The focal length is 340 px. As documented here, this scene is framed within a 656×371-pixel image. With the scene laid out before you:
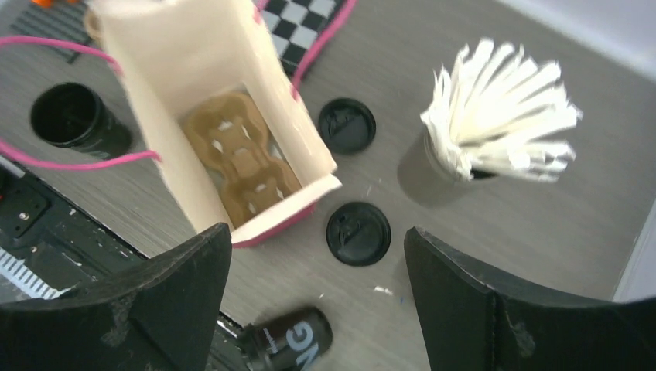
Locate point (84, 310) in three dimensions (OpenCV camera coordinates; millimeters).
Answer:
(-41, 21, 57)

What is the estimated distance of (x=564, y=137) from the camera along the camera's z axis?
54.1 cm

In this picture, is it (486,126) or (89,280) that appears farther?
(89,280)

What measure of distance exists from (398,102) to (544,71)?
255mm

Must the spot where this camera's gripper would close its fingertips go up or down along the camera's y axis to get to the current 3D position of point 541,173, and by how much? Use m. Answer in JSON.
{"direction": "up", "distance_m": 0.033}

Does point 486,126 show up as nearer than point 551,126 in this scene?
No

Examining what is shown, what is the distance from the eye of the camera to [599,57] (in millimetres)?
577

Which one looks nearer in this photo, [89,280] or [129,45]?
[129,45]

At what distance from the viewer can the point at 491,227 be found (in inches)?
19.92

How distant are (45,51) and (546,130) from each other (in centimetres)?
75.3

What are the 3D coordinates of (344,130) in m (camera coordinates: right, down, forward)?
(0.033, -0.094, 0.531)

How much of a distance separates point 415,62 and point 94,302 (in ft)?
1.958

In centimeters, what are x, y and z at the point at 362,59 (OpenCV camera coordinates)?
(6.6, -22.1, 56.9)

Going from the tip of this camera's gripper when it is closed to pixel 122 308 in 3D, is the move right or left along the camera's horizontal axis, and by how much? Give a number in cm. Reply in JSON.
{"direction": "left", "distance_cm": 3.8}

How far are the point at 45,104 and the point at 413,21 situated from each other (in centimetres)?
58.0

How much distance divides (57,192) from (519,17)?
829 mm

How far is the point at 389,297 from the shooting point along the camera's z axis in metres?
0.482

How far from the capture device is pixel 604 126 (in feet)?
1.795

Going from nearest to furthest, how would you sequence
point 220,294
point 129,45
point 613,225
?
1. point 220,294
2. point 129,45
3. point 613,225

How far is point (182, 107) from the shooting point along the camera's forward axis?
45.8 cm

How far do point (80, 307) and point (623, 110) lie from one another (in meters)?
0.754

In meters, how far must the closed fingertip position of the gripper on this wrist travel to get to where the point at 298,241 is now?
0.356

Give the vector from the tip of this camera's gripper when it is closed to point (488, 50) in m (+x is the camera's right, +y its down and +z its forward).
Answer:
(0.162, -0.152, 0.171)

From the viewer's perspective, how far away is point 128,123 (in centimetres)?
54.0

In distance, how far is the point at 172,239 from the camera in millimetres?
497

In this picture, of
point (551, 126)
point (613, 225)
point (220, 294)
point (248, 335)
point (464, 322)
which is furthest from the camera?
point (613, 225)

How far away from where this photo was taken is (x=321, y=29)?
55.9cm
